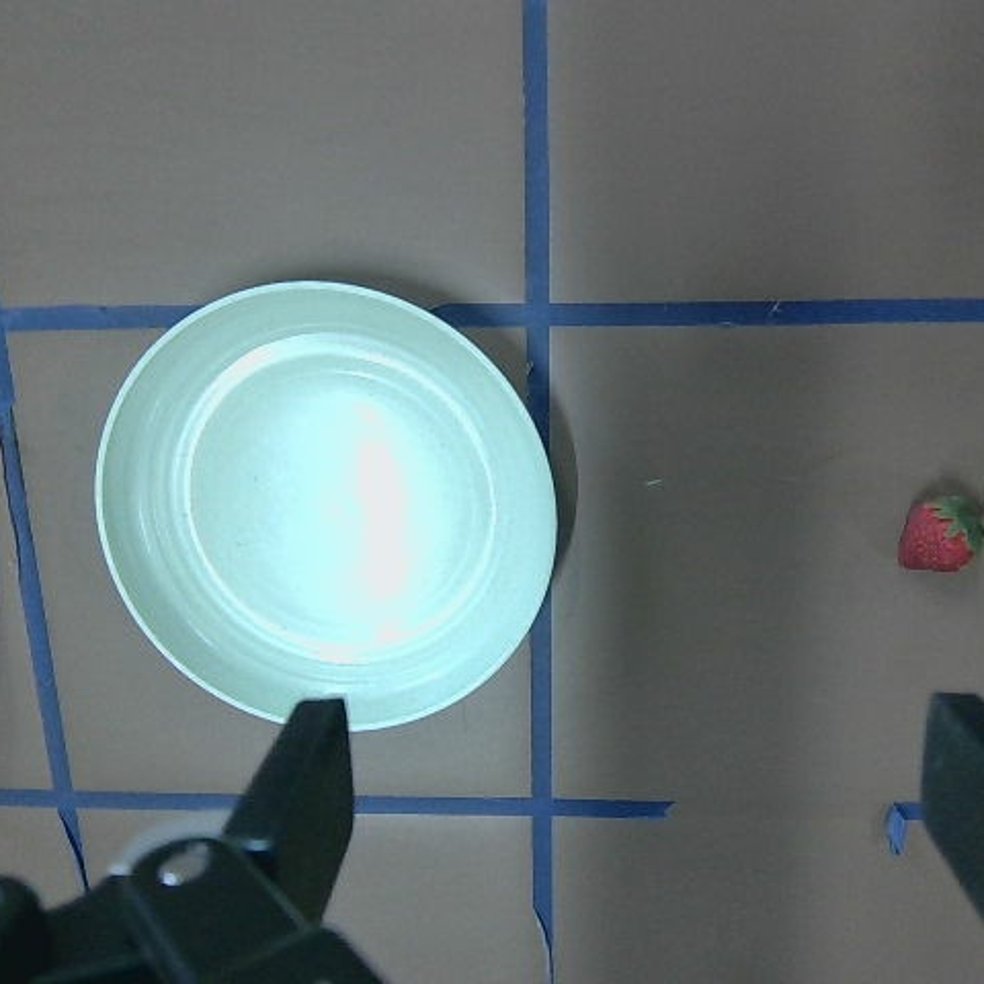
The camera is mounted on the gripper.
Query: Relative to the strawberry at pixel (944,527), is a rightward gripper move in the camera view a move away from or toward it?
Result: toward
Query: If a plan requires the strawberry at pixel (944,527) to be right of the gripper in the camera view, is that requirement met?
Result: yes
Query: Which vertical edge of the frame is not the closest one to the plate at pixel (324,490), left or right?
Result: right
